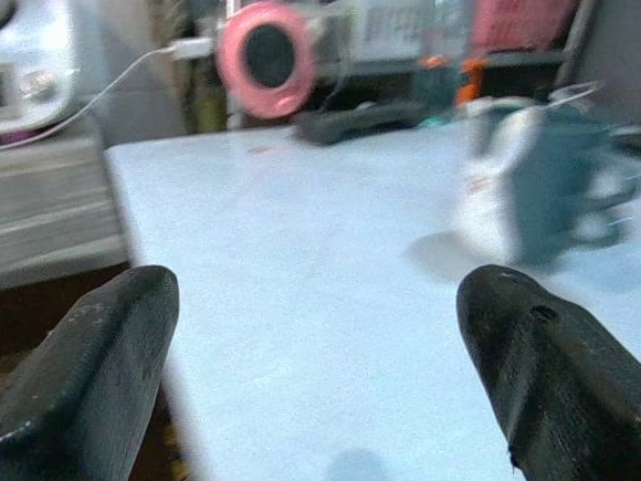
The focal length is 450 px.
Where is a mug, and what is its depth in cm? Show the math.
Location: (526, 199)
Opposite edges: (547, 106), (547, 262)
Apparent size = 262 - 106 = 156 px
True size ≈ 9.5 cm
Depth = focal length * true size / apparent size = 450 * 9.5 / 156 = 27.4 cm
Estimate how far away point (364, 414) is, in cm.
21.0
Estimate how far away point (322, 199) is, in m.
0.435
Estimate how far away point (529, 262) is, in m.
0.291
